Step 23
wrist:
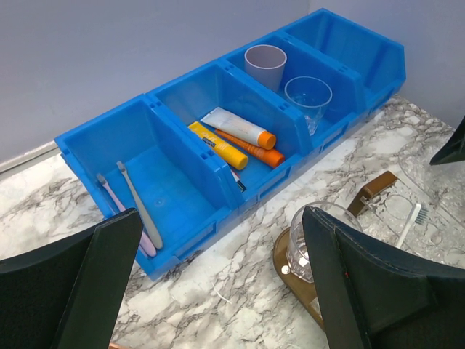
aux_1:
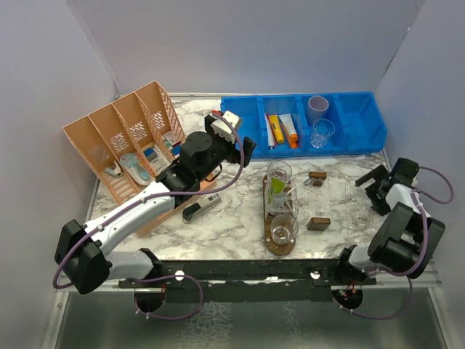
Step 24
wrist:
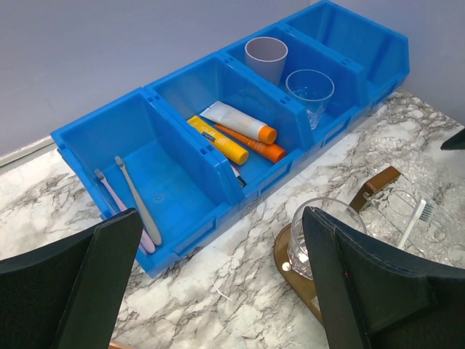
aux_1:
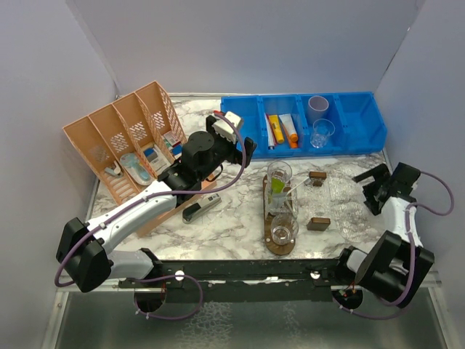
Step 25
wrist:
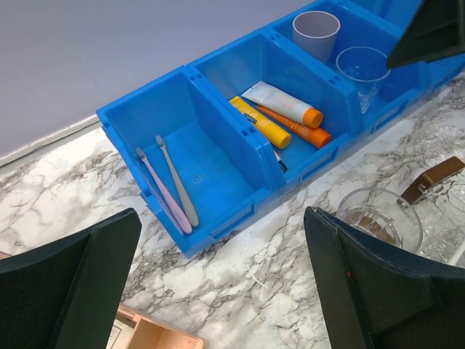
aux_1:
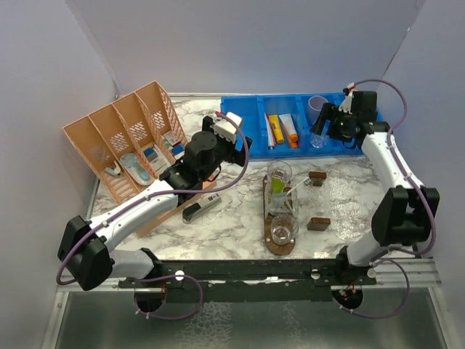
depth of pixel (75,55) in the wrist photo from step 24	48.2 cm
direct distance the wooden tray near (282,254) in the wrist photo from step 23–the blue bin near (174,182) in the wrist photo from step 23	21.9 cm
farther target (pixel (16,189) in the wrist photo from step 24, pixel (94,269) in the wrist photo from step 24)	Pixel (16,189) in the wrist photo from step 24
